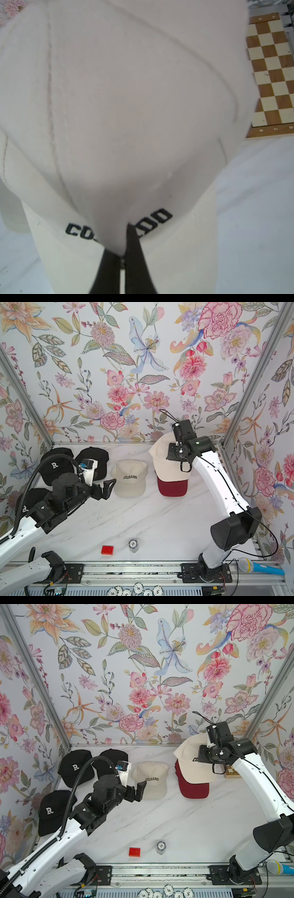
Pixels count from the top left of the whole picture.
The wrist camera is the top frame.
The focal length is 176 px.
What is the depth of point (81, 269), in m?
0.16
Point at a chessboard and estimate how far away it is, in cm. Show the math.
Location: (273, 73)
Opposite edges: (267, 14), (280, 134)
Apparent span = √((280 - 267)² + (134 - 14)²) = 121 px
Real span ≈ 23.8 cm
Distance from the camera = focal length × real span / apparent span = 176 × 23.8 / 121 = 34.6 cm
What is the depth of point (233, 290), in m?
0.31
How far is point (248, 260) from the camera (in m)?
0.32
